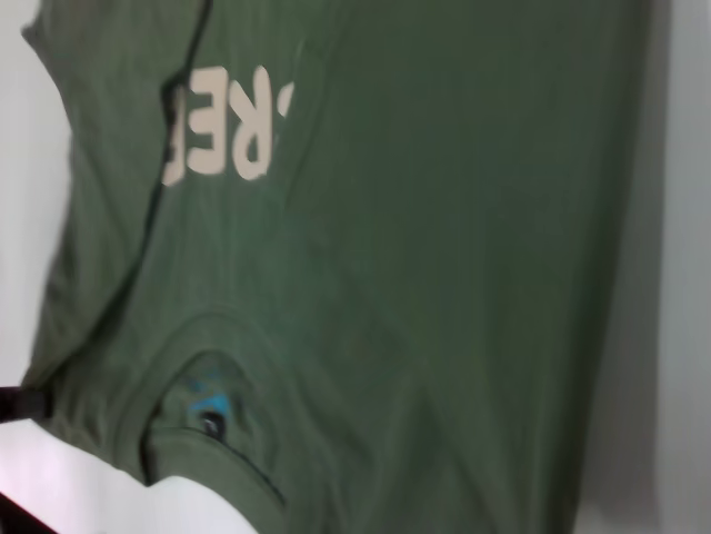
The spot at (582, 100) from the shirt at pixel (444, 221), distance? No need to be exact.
about 6 cm

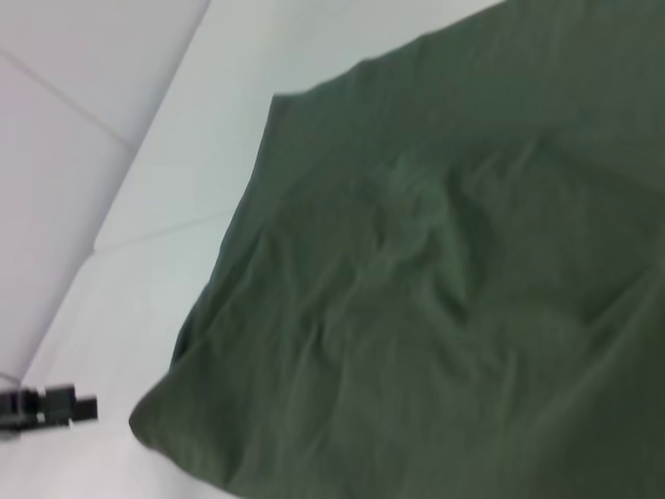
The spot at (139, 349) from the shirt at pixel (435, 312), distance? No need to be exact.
about 38 cm

